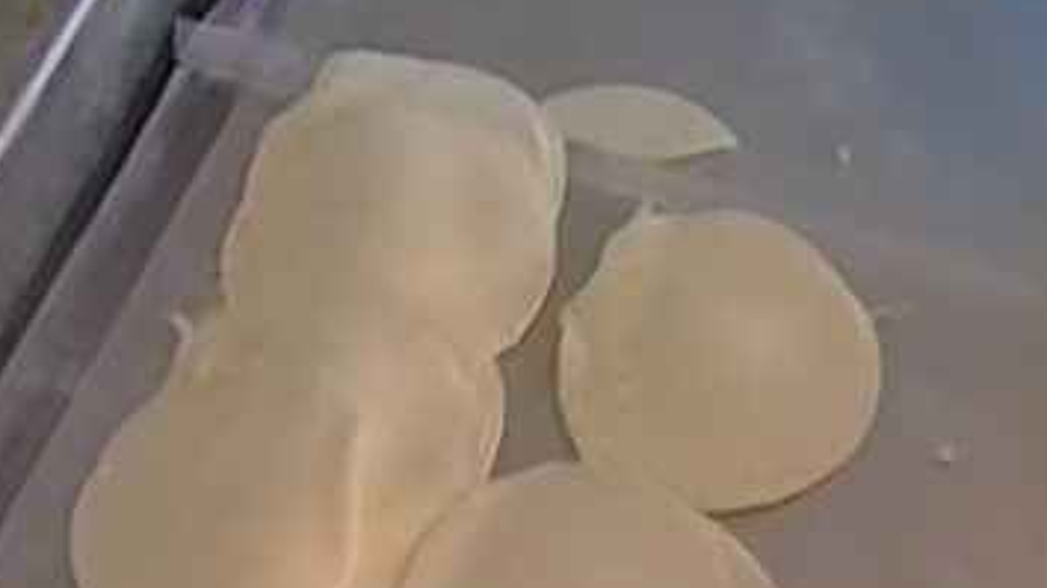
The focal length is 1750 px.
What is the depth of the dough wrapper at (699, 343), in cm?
50.1
